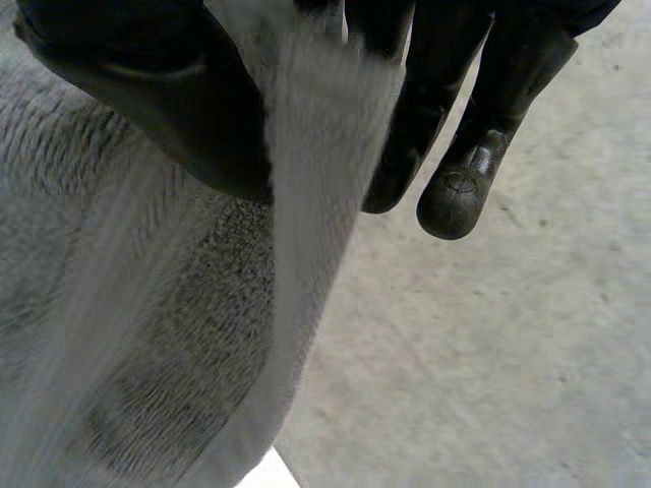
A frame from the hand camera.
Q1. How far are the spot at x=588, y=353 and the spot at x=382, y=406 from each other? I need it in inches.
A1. 13.1 in

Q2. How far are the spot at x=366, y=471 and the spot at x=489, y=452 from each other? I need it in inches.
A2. 8.0 in

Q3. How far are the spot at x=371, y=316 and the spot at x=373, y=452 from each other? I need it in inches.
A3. 9.0 in

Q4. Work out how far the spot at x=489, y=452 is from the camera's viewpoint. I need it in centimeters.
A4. 63.7 cm

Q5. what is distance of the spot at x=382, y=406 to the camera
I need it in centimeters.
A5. 67.3 cm

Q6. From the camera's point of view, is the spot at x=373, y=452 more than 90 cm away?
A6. no

